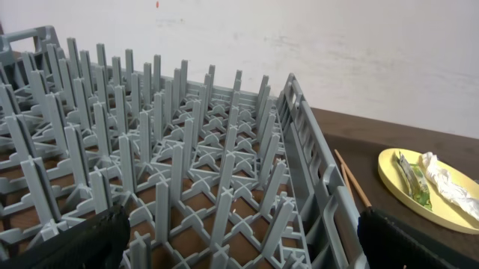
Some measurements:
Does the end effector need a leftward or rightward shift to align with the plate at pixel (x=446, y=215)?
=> right
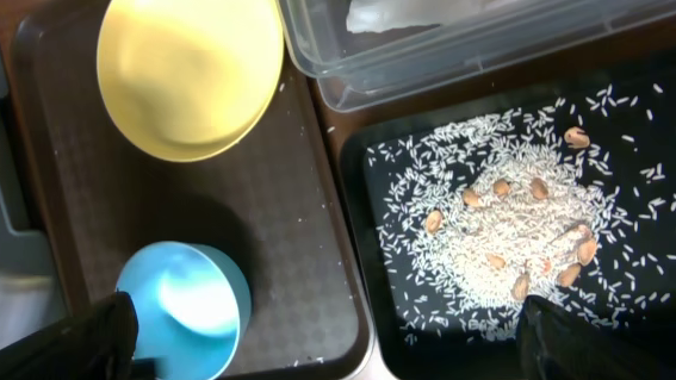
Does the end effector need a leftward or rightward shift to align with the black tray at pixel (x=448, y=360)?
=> right
